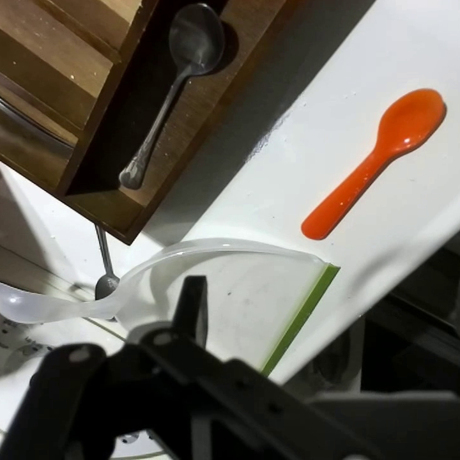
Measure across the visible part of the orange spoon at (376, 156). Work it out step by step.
Physical size ≈ 15.0 cm
Edge pixels: (305, 235), (436, 91)
Size in the image = √((436 − 305)² + (235 − 91)²) = 195 px
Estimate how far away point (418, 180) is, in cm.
35.3
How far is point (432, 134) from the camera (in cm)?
33.2
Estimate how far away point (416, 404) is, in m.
0.10
